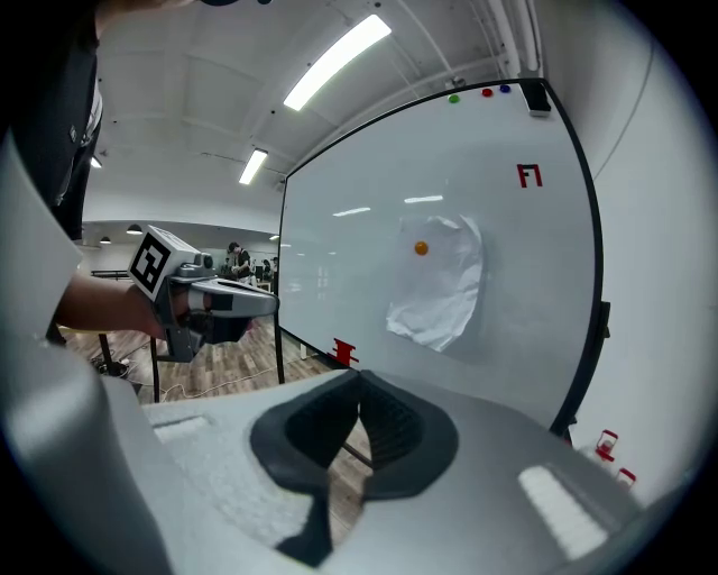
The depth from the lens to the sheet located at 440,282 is 36.2 centimeters.
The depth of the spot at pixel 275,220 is 438.4 centimeters.
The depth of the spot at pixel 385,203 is 46.1 centimeters.
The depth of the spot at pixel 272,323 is 332.3 centimeters.
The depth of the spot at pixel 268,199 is 407.7 centimeters.
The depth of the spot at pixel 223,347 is 204.5 centimeters.
